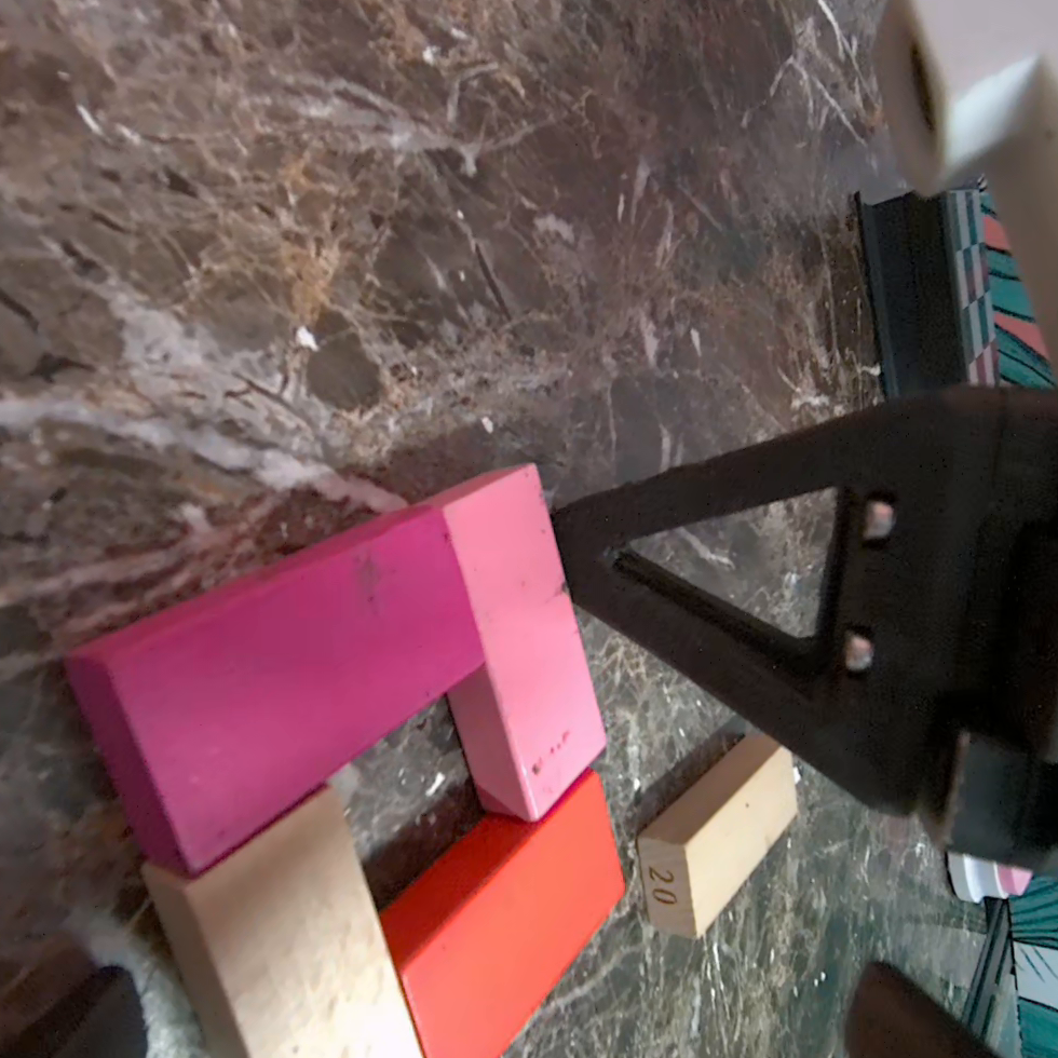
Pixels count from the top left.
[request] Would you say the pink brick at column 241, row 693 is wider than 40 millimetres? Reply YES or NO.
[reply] NO
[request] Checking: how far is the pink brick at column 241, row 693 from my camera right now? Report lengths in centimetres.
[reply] 9.7 centimetres
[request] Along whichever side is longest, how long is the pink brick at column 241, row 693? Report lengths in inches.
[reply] 2.4 inches
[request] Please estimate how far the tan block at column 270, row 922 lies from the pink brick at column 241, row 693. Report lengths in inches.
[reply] 1.2 inches
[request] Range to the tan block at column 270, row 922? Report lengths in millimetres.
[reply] 99 millimetres
